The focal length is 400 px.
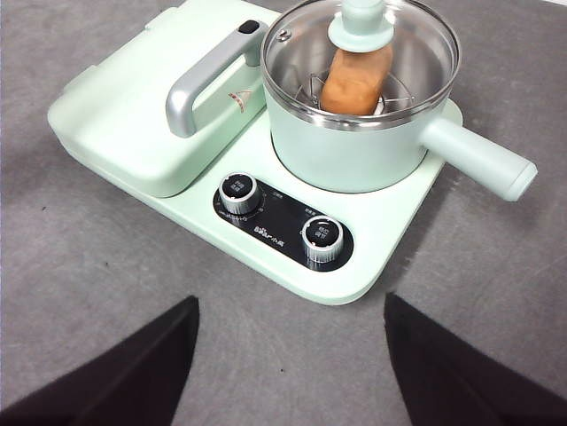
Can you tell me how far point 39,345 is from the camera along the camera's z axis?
0.353 meters

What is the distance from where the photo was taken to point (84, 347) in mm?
350

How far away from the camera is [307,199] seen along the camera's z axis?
1.161ft

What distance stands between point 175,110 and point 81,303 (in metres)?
0.199

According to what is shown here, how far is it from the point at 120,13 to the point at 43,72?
15.4cm

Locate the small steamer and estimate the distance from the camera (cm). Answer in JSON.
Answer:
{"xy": [353, 151], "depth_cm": 30.6}

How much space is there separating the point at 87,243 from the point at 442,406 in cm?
39.9

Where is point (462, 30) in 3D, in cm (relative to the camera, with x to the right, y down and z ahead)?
(23.8, -25.1, 55.7)

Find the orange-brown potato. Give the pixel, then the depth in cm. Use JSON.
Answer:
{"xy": [353, 79], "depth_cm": 31.9}

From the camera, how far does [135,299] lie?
14.60 inches

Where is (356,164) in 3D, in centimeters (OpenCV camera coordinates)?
(5.3, -3.8, 31.9)

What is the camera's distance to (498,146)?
294mm

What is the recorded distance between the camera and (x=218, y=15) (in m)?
0.451

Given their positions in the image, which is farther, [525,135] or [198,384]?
[525,135]

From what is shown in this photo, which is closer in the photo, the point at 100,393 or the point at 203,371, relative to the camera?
the point at 100,393

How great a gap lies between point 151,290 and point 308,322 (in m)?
0.150

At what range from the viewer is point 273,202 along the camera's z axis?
13.78 inches

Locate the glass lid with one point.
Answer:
(363, 62)

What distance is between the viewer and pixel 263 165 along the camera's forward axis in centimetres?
37.6

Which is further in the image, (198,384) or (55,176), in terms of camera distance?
(55,176)
